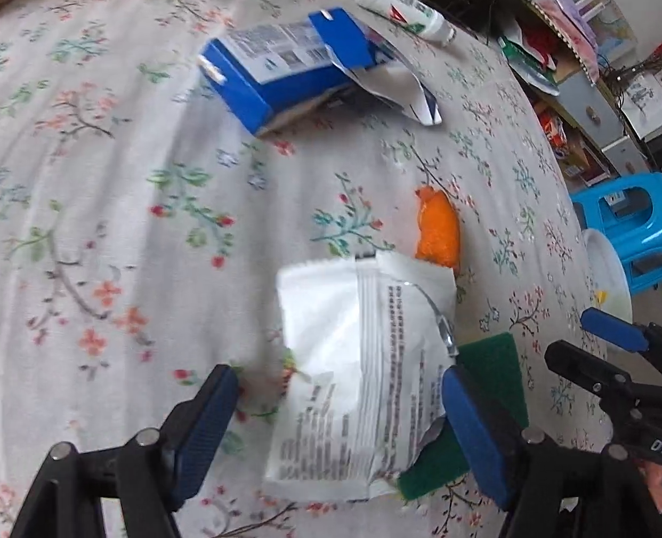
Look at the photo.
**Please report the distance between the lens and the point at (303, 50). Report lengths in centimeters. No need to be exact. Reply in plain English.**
Somewhere near 16 centimetres.

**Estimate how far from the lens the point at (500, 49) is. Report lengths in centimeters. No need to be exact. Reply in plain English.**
71 centimetres or so.

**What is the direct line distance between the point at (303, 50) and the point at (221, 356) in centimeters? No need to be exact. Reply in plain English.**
My estimate is 16 centimetres.

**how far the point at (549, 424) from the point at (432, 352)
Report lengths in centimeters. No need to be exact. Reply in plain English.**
Somewhere around 17 centimetres.

